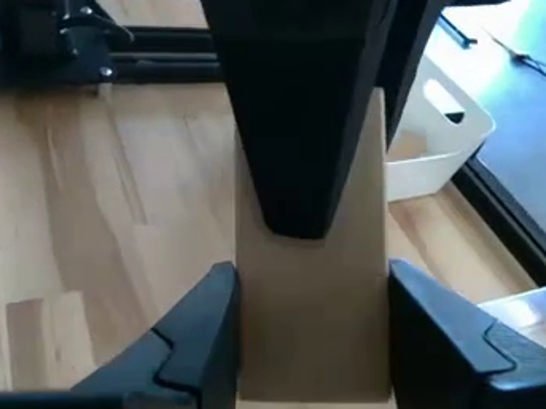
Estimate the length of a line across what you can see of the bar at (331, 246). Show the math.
Actual span ~ 3.1 cm
Opposite edges: (236, 248), (385, 245)
Apparent span = sqrt((385 - 236)**2 + (248 - 245)**2) = 149 px
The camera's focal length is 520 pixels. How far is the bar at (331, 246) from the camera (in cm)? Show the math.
Distance = focal length * actual span / apparent span = 520 * 3.1 / 149 = 10.8 cm
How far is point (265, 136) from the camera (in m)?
0.092
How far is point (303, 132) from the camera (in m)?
0.090
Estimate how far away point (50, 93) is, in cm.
46.4
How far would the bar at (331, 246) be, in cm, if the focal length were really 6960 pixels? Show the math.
Distance = focal length * actual span / apparent span = 6960 * 3.1 / 149 = 144.8 cm
